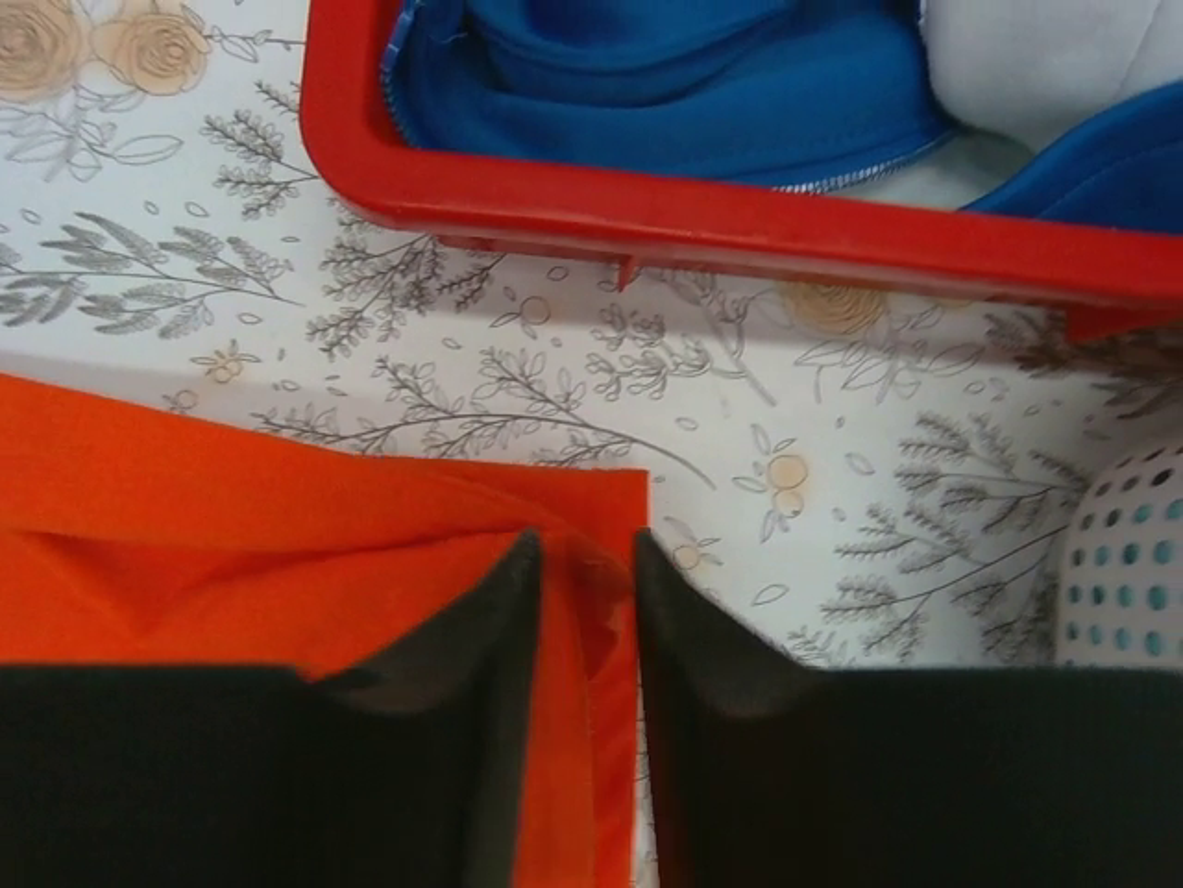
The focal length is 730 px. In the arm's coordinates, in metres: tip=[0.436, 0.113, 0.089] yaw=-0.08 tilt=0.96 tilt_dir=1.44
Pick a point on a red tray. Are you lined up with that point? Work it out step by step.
Red tray: at (1119, 278)
Going straight down, the gripper lands at: (572, 537)
Error right in the picture ≈ 0.117 m
Error up in the picture ≈ 0.058 m
Picture right, in the arm's axes = (cos(yaw), sin(yaw)) = (cos(-0.08), sin(-0.08)) = (0.997, -0.080)
Picture up, in the arm's axes = (-sin(yaw), cos(yaw)) = (0.080, 0.997)
Move = error right × picture right + error up × picture up = 0.117 × (0.997, -0.080) + 0.058 × (0.080, 0.997) = (0.121, 0.048) m
Goal = tip + move = (0.436, 0.113) + (0.121, 0.048) = (0.557, 0.161) m
Length of the move = √(0.121² + 0.048²) = 0.130 m
Lined up (within 0.02 m)? 0.130 ≥ 0.02, so no
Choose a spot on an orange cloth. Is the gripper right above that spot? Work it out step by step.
Orange cloth: at (167, 537)
Going straight down, the gripper lands at: (572, 537)
Error right in the picture ≈ -0.110 m
Error up in the picture ≈ -0.001 m
Picture right, in the arm's axes = (cos(yaw), sin(yaw)) = (cos(-0.08), sin(-0.08)) = (0.997, -0.080)
Picture up, in the arm's axes = (-sin(yaw), cos(yaw)) = (0.080, 0.997)
Move = error right × picture right + error up × picture up = -0.110 × (0.997, -0.080) + (-0.001) × (0.080, 0.997) = (-0.110, 0.008) m
Goal = tip + move = (0.436, 0.113) + (-0.110, 0.008) = (0.326, 0.121) m
Length of the move = √((-0.110)² + 0.008²) = 0.110 m
Lined up (within 0.02 m)? 0.110 ≥ 0.02, so no
